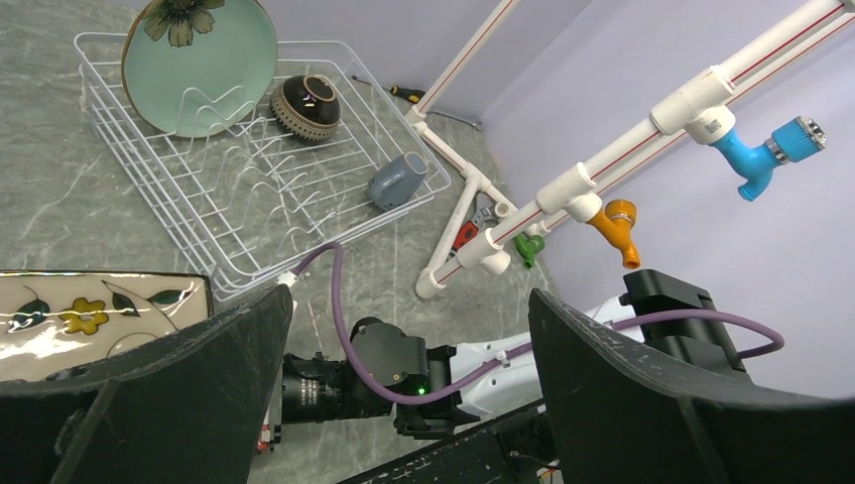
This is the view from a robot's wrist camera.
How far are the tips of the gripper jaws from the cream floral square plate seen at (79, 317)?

about 38.1 cm

